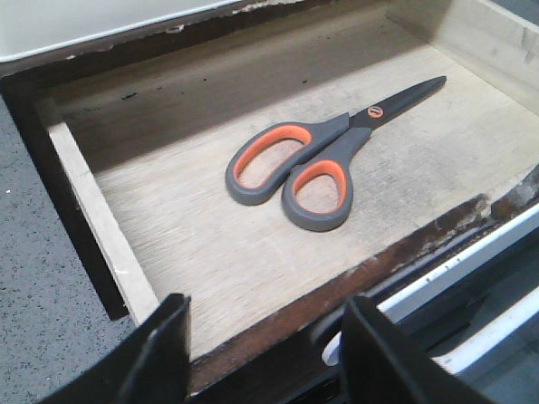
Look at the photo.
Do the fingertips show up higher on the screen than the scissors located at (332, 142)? no
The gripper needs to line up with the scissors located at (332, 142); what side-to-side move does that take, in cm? right: 4.3 cm
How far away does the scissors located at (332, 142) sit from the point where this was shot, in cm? 28.4 cm
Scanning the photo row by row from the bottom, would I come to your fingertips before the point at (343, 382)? no
